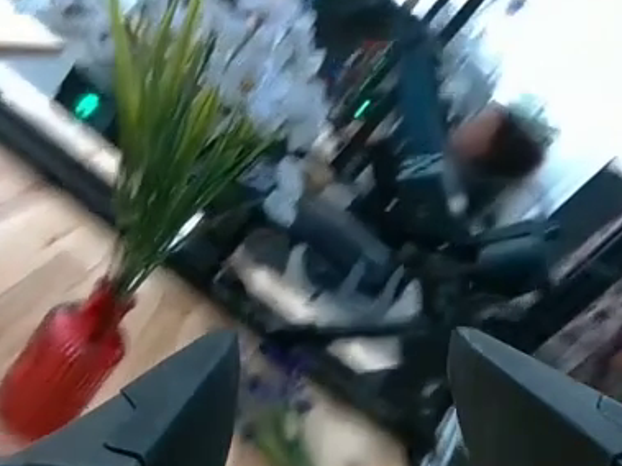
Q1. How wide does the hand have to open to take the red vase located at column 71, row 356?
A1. Roughly 2.2 inches.

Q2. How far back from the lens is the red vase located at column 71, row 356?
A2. It's roughly 13.4 inches from the lens.

